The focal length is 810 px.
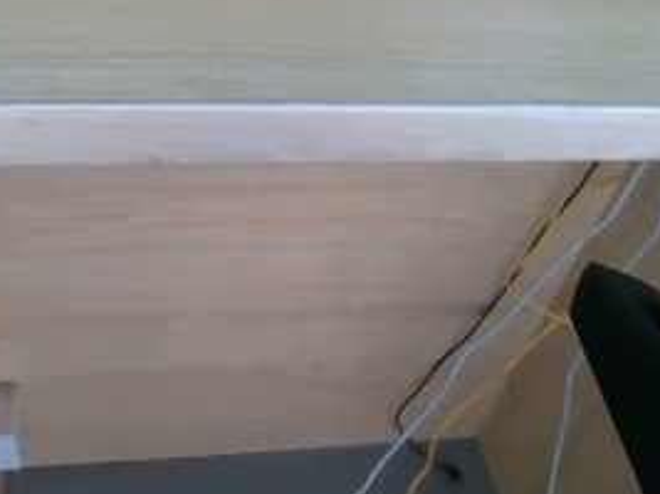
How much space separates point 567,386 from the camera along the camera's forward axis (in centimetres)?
107.3

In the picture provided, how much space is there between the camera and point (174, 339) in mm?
987

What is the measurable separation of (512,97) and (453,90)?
0.051 ft

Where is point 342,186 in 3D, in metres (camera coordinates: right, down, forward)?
(0.009, -0.061, 0.888)

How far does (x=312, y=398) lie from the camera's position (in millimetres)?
1143

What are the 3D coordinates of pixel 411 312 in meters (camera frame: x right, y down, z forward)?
(0.099, 0.087, 1.062)

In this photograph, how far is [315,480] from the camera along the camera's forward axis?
1182mm

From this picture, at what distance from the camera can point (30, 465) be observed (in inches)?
43.12

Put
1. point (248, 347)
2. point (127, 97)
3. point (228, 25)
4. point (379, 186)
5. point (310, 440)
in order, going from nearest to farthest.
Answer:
1. point (127, 97)
2. point (228, 25)
3. point (379, 186)
4. point (248, 347)
5. point (310, 440)

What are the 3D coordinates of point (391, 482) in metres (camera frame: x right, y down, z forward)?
(0.088, 0.353, 1.205)

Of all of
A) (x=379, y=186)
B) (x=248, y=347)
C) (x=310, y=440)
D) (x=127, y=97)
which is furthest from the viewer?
(x=310, y=440)

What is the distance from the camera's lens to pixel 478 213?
37.95 inches

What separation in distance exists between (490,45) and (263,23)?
0.06 meters

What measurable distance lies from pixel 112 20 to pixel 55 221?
25.05 inches

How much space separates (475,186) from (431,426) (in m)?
0.46

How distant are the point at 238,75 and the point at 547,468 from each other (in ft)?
3.33

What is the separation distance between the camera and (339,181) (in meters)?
0.88

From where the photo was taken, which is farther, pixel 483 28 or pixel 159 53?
pixel 483 28

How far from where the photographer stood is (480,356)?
1147 millimetres

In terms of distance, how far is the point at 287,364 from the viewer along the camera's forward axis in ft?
3.52

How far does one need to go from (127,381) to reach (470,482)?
1.797 ft

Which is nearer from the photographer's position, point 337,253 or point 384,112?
point 384,112
